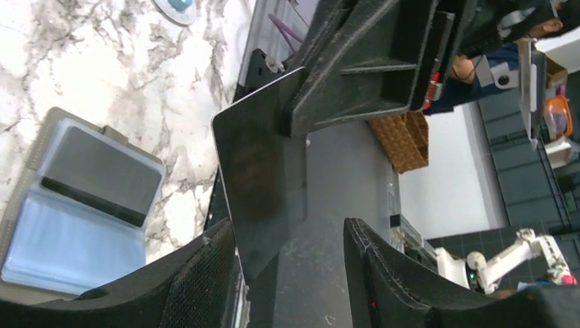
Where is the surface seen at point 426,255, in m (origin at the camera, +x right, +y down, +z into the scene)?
(0.359, 0.239, 0.930)

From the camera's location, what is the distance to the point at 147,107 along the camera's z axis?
383 mm

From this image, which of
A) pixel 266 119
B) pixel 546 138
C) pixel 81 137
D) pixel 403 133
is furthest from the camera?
pixel 546 138

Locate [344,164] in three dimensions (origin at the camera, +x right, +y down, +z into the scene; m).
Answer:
(0.108, 0.002, 0.728)

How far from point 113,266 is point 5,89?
6.07 inches

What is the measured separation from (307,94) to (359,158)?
665 millimetres

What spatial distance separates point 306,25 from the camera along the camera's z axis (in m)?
0.763

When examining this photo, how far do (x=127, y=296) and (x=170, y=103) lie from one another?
1.196 ft

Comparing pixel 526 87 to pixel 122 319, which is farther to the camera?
pixel 526 87

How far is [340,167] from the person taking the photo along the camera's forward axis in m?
0.710

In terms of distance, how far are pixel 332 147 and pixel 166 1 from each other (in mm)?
380

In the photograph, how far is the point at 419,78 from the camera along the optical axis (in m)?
0.187

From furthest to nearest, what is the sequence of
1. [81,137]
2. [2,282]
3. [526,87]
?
1. [526,87]
2. [81,137]
3. [2,282]

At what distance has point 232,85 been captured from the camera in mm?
511

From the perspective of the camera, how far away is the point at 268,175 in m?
0.152

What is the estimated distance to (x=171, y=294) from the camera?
76 mm

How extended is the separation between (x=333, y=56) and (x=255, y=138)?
0.049 meters

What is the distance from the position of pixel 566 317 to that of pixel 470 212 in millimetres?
2493

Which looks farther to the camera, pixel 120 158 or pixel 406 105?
pixel 120 158

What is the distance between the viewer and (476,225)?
218.2 cm

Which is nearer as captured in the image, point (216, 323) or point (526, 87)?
point (216, 323)

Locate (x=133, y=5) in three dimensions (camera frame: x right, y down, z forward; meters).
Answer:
(-0.168, -0.171, 0.409)

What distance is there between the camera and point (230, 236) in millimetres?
136
